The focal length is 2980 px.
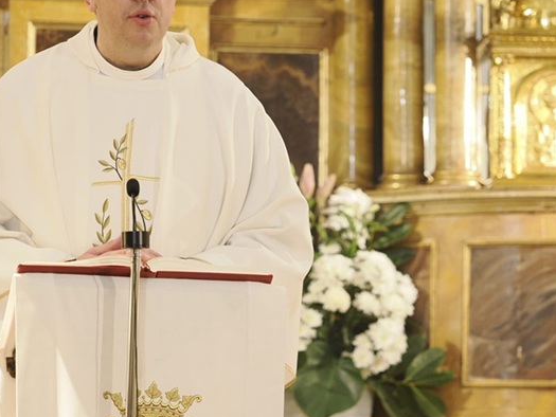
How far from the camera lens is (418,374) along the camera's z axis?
14407mm

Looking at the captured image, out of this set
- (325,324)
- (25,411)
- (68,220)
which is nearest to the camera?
(25,411)

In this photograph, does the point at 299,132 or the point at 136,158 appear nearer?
the point at 136,158

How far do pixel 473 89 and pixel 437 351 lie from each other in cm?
267

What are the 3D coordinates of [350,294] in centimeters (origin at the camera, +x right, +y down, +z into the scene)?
(35, 42, 1456)

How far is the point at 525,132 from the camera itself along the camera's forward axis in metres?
16.0

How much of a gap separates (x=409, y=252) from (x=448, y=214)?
0.99 feet

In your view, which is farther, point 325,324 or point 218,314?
point 325,324

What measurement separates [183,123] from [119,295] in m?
1.42

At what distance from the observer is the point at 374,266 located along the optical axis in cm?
1437

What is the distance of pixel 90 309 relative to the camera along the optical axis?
687 cm

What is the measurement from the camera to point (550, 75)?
1595 cm

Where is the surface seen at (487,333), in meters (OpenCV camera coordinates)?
(1.02, 0.61, 14.48)

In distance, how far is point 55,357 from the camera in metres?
6.81

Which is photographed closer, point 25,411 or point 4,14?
point 25,411

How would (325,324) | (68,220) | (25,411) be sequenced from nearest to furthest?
(25,411) → (68,220) → (325,324)

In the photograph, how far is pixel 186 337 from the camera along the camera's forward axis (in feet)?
22.5

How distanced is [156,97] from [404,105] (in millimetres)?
8287

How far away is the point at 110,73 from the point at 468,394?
656cm

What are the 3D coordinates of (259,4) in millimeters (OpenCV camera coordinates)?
(-102, -1156, 16912)

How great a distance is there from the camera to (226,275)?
6.95 m

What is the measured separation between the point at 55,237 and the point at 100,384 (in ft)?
3.77

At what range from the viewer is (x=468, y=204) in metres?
14.8
